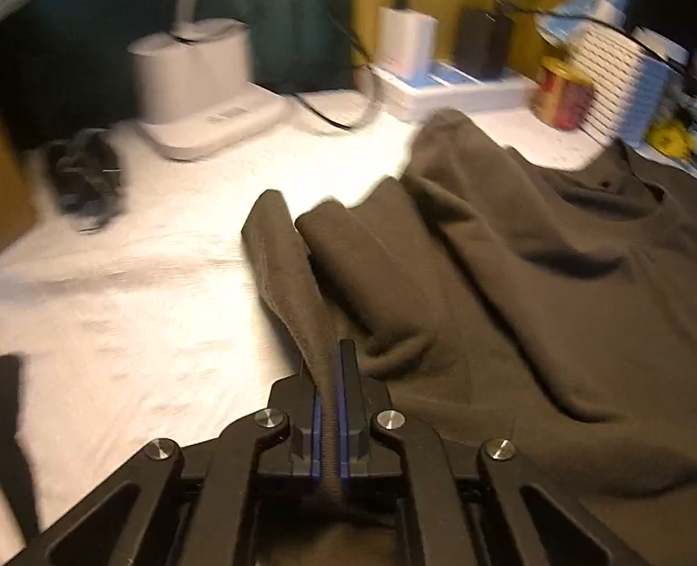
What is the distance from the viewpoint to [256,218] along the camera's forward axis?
0.466 feet

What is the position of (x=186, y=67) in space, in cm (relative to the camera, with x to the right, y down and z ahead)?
(-10.8, -14.4, 18.4)

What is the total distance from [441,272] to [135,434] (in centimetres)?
13.7

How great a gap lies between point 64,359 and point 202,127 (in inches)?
6.70

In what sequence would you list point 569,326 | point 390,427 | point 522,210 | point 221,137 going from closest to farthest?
point 390,427, point 569,326, point 522,210, point 221,137

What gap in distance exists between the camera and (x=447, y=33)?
25.3cm

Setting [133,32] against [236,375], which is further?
[133,32]

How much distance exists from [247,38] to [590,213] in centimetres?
27.9

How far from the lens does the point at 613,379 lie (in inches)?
4.71

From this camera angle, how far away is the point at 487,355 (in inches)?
4.96

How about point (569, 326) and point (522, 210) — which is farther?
point (522, 210)

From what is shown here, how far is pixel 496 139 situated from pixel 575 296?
152 millimetres

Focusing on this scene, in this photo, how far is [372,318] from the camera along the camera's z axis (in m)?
0.122

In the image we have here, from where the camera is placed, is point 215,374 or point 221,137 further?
point 221,137

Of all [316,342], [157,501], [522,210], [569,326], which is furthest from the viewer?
[522,210]

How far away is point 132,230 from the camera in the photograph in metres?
0.159

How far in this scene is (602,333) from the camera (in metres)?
0.137

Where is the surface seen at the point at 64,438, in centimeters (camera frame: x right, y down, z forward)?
(-11.0, 6.4, 9.4)

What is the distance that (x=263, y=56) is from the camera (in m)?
0.240

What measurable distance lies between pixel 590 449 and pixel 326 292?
120 mm

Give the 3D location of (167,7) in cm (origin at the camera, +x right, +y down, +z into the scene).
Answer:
(-12.8, -19.7, 16.8)

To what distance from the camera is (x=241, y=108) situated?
0.735 ft

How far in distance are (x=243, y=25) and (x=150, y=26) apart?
0.072 meters
